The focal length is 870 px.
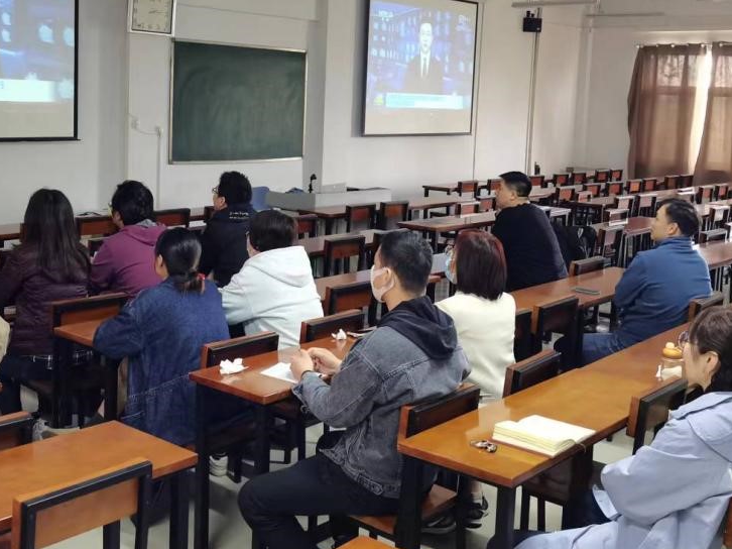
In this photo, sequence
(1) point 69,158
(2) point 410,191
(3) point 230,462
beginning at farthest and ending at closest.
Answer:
(2) point 410,191 → (1) point 69,158 → (3) point 230,462

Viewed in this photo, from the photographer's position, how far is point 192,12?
8524mm

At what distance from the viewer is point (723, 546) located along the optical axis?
84.8 inches

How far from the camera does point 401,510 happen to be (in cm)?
256

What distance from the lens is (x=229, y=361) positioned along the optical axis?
320 cm

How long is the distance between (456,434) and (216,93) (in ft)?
22.8

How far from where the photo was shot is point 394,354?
256 cm

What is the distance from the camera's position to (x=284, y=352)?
136 inches

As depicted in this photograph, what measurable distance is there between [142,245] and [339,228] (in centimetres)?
517

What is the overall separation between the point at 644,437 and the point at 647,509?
68cm

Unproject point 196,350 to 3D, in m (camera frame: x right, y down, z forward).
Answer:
(-0.64, 0.28, 3.28)

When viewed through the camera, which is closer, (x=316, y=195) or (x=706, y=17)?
(x=316, y=195)

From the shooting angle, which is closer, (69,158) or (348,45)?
(69,158)

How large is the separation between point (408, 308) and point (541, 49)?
1179 centimetres

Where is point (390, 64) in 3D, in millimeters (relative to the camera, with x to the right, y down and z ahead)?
(308, -2645, 10809)

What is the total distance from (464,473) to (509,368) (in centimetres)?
68

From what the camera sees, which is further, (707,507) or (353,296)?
(353,296)

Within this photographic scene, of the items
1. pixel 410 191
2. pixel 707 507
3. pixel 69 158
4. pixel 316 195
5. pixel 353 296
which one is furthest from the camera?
pixel 410 191

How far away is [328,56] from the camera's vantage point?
995cm

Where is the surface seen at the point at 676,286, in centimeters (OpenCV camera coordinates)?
(149, 5, 434)

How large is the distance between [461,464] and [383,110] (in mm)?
8791

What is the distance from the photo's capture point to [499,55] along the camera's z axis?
41.5 feet

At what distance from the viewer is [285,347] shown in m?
3.67
